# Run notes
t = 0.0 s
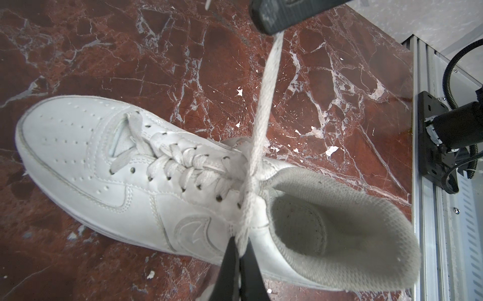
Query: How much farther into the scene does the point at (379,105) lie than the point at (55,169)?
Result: 20.4 centimeters
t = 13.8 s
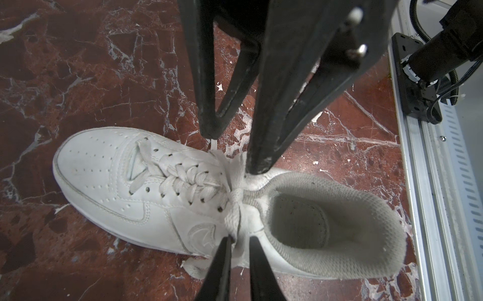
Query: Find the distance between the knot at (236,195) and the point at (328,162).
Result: 19.7 centimeters
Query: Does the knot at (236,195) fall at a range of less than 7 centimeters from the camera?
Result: no
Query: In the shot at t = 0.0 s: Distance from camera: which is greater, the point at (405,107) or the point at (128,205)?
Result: the point at (405,107)
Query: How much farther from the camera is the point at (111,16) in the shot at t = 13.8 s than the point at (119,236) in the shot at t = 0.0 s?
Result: 13.6 centimeters
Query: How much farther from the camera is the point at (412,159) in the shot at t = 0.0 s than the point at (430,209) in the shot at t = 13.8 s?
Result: 4.7 centimeters
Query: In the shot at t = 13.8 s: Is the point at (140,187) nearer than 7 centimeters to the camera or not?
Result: no
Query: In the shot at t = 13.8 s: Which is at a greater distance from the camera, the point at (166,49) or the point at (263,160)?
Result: the point at (166,49)
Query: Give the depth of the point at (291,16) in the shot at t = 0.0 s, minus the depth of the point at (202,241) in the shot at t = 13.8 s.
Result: -4.2 centimeters
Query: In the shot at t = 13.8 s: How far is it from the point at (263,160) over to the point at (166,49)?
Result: 27.1 centimeters
